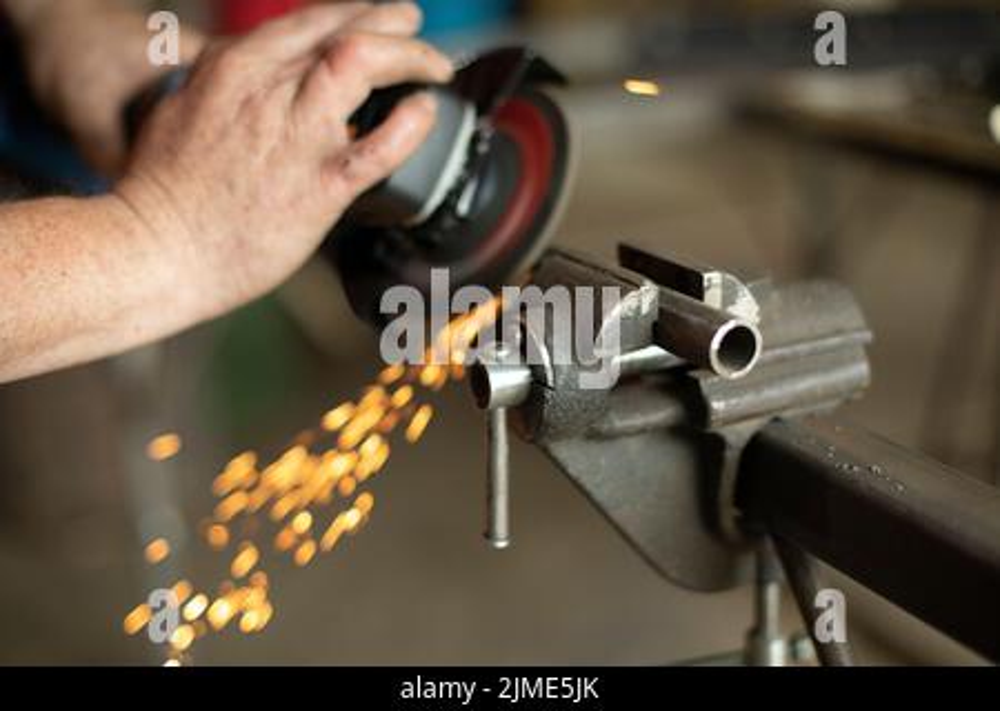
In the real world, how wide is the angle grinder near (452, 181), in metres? about 0.112 metres
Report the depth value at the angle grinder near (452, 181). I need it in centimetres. about 93.8 centimetres
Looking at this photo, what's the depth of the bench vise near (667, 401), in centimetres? about 83.8 centimetres
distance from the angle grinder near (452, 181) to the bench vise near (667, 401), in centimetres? about 18.3 centimetres
